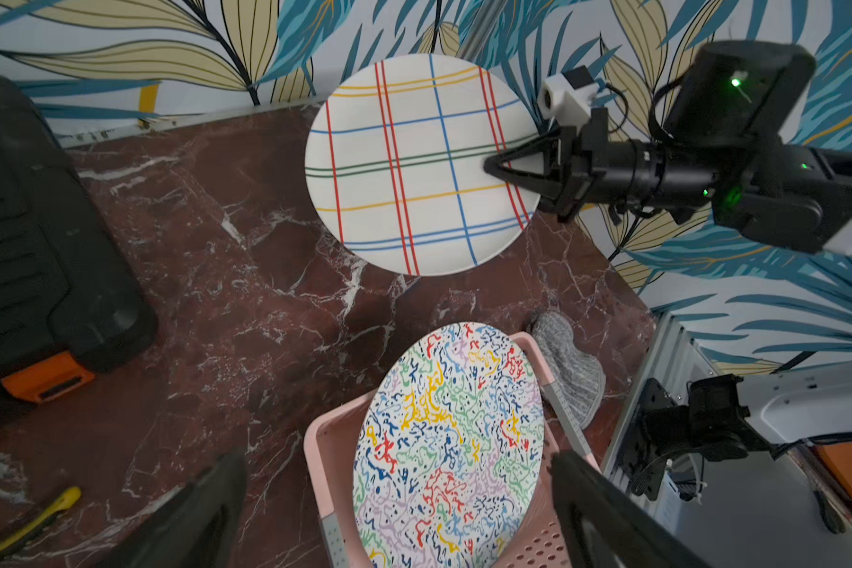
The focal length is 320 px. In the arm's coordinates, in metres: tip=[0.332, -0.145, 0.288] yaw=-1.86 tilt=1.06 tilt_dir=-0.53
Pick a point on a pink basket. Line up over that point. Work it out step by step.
Pink basket: at (537, 547)
Spot straight below the gripper: (286, 478)
Gap right in the image ≈ 0.268 m
Gap up in the image ≈ -0.060 m
Image right, in the arm's axes = (cos(yaw), sin(yaw)) = (cos(-1.86), sin(-1.86)) = (-0.285, -0.958)
Image up, in the arm's axes = (-sin(yaw), cos(yaw)) = (0.958, -0.285)
Move = gap right × image right + gap up × image up = 0.268 × (-0.285, -0.958) + (-0.060) × (0.958, -0.285) = (-0.134, -0.240) m
Goal = tip + move = (0.332, -0.145) + (-0.134, -0.240) = (0.198, -0.385) m
Distance to move = √((-0.134)² + (-0.240)²) = 0.275 m
Lined up before the move (within 0.02 m)? 0.275 ≥ 0.02, so no
